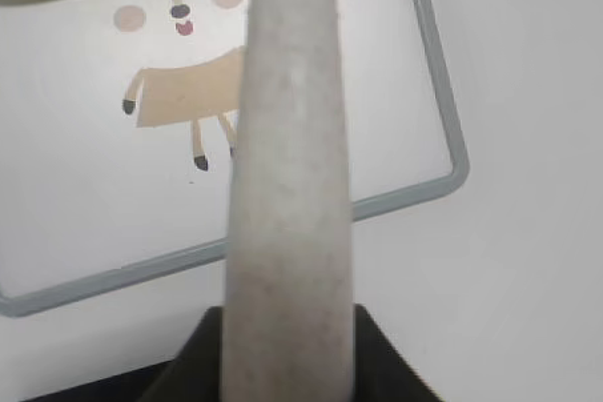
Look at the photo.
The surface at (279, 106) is two hundred five millimetres above the table.
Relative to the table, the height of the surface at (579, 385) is zero millimetres.
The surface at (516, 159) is zero millimetres above the table.
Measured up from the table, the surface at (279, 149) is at two hundred six millimetres.
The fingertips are one hundred seventy-seven millimetres off the table.
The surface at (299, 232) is two hundred nine millimetres above the table.
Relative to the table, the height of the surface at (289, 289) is two hundred ten millimetres.
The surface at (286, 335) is two hundred eleven millimetres above the table.
